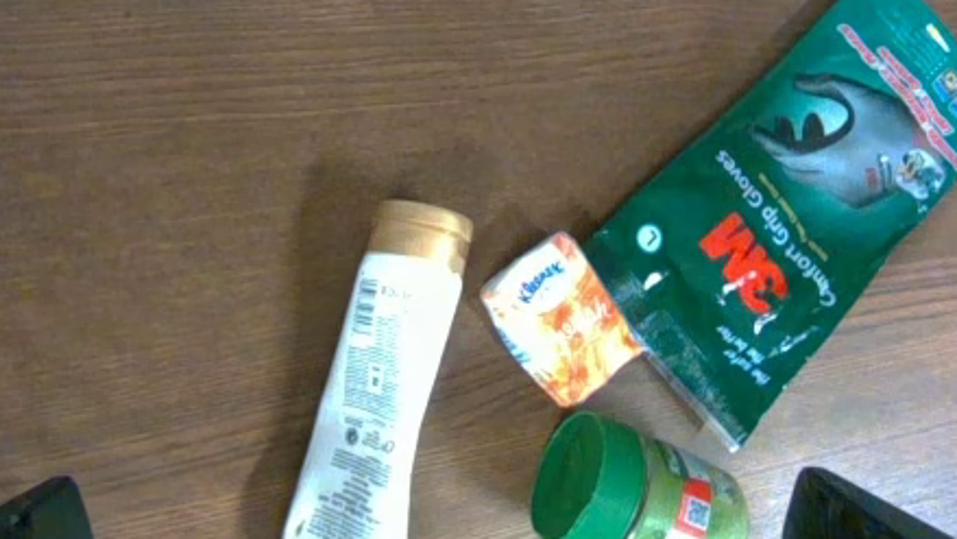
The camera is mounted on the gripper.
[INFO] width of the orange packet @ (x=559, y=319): 2.2 inches.
